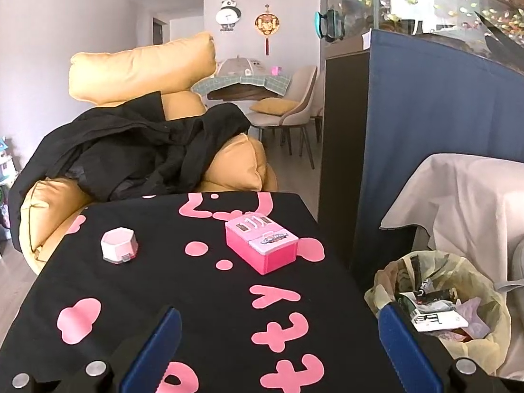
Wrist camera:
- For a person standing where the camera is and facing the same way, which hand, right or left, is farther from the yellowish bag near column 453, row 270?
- left
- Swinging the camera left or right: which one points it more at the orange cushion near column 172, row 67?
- left
